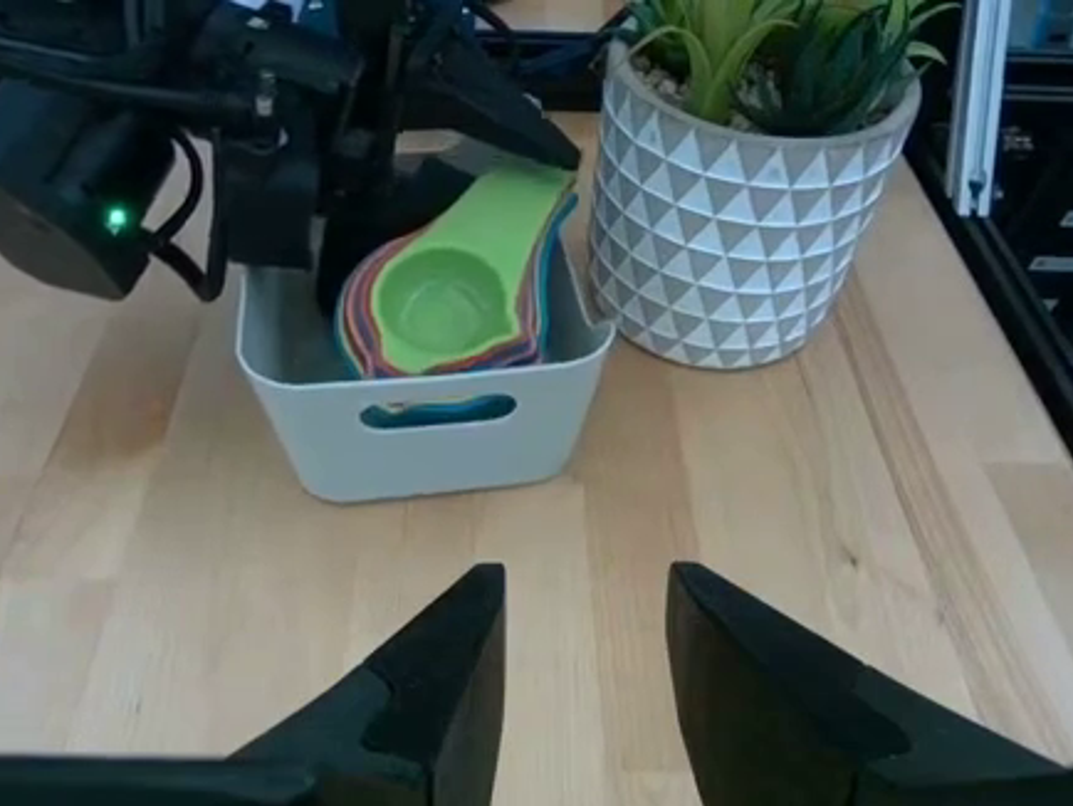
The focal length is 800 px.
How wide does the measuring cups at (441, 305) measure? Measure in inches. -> Roughly 2.8 inches.
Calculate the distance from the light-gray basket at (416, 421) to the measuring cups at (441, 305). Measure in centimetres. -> Roughly 4.7 centimetres.
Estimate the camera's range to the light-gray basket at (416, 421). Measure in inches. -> Roughly 12.2 inches.
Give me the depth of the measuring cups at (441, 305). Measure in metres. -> Roughly 0.314 metres.
